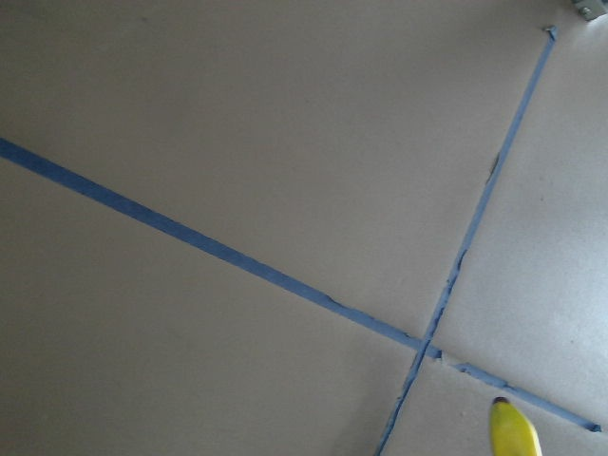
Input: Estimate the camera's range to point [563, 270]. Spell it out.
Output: four hundred seventy-seven millimetres
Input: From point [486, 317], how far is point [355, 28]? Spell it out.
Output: two hundred ninety-two millimetres
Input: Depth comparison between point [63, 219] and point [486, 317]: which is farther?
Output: point [486, 317]
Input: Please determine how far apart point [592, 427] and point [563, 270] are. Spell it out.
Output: two hundred seven millimetres
